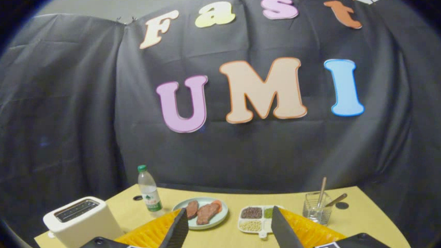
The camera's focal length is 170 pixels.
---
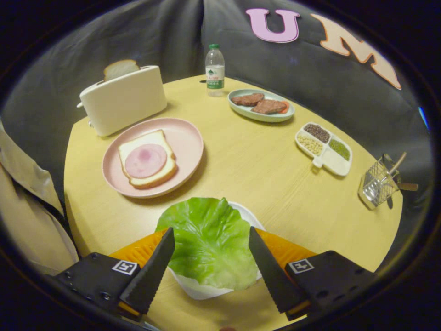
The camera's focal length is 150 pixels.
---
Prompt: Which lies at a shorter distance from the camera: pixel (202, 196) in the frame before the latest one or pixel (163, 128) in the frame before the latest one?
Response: Pixel (202, 196) in the frame before the latest one

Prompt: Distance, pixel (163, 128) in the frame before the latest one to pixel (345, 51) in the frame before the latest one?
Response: ~37.5 in

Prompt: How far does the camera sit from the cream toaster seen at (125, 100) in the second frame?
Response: ~11.2 in

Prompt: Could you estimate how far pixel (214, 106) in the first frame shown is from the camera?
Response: ~28.8 in

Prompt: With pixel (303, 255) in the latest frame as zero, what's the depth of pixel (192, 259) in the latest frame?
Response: ~2.2 in

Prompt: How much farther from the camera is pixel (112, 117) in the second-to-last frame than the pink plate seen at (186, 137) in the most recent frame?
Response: 25.8 in

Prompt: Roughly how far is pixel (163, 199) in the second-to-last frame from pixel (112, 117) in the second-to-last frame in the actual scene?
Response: ~27.5 in

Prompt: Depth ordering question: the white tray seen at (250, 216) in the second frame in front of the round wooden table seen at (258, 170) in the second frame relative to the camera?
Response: Yes

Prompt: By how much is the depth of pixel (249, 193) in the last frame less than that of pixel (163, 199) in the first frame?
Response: 16.4 in

